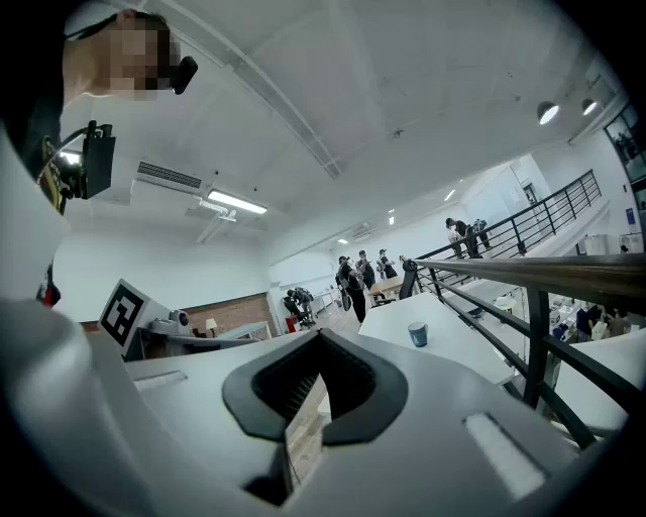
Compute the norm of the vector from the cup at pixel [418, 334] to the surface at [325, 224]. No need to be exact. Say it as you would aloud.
Three hundred thirteen centimetres
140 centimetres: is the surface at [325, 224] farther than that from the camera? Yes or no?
Yes
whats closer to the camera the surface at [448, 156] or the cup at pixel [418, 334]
The cup at pixel [418, 334]
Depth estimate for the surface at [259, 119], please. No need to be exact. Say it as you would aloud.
One hundred forty-nine centimetres
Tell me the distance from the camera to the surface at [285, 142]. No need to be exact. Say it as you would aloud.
Two hundred one centimetres
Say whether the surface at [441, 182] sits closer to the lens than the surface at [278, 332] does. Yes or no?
Yes
